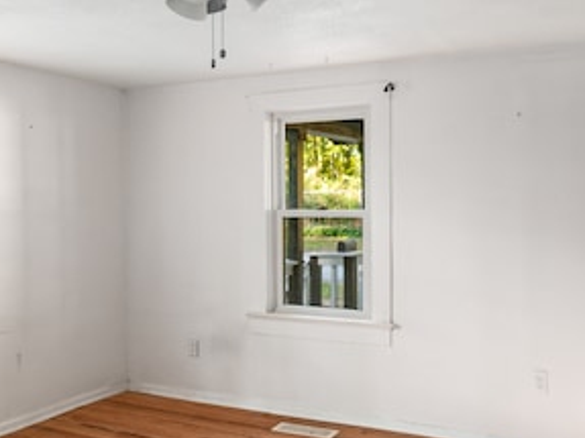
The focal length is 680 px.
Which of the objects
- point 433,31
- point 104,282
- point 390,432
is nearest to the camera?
point 433,31

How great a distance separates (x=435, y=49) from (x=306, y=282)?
1.83m

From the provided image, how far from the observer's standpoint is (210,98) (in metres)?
4.96

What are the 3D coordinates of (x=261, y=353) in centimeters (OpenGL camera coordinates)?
(-22, -95, -481)

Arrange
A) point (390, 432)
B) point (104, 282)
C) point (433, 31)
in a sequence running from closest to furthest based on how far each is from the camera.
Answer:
point (433, 31) < point (390, 432) < point (104, 282)

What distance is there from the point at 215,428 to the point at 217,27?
2.50 metres

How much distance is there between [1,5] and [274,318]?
8.60ft

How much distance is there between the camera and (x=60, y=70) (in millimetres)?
4596

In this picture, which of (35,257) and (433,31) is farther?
(35,257)

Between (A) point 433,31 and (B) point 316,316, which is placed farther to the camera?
(B) point 316,316

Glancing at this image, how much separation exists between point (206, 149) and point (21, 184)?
4.22ft

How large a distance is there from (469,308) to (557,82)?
1.40 m

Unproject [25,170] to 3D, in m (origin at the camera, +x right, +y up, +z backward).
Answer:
(-1.76, 0.32, -4.53)

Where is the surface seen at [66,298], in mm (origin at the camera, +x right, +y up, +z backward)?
(-1602, -564, -4839)

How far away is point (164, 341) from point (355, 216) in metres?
1.79

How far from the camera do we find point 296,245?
4881 mm

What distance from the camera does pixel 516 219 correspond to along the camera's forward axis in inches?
156

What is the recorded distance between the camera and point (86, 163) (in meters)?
5.00

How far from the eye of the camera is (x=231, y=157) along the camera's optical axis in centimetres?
489

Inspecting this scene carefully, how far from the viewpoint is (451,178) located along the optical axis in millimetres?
4154

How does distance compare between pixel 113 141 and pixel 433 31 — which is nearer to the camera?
pixel 433 31

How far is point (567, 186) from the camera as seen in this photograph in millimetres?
3835

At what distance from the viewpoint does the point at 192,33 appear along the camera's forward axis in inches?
143
